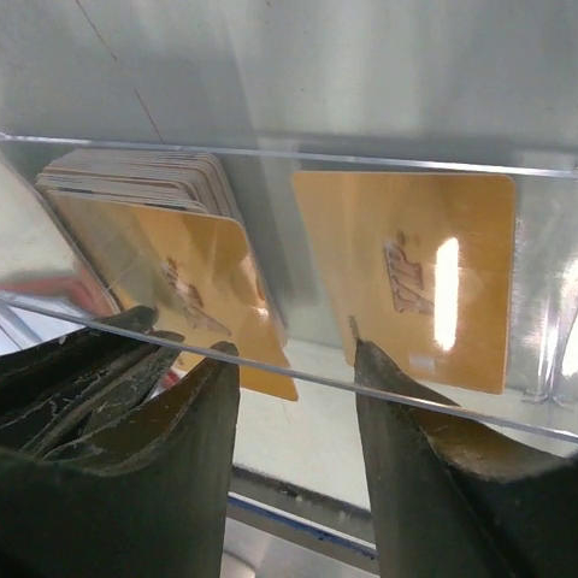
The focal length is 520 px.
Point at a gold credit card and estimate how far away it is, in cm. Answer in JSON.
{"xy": [408, 229], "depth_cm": 13.0}
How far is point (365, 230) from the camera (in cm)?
13.7
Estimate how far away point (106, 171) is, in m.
0.145
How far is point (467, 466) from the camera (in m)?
0.062
